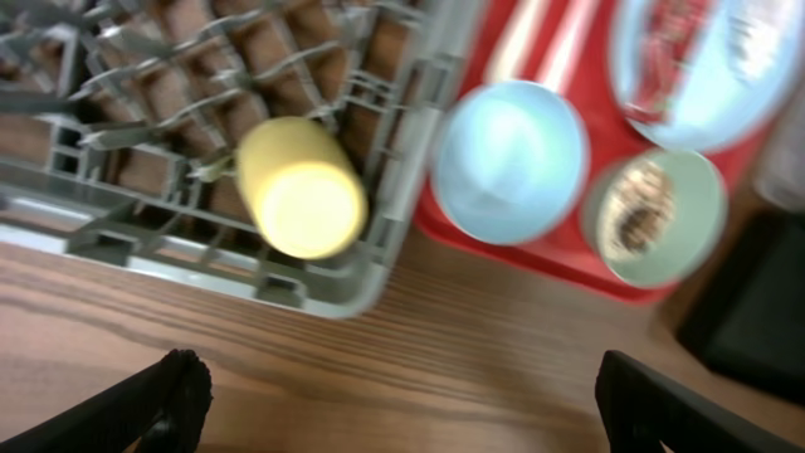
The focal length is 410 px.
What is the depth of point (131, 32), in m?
0.24
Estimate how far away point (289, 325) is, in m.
0.35
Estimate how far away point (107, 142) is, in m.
0.21
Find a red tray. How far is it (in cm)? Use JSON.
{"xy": [560, 256], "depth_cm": 38.1}
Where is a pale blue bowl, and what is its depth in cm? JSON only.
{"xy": [512, 157], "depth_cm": 34.3}
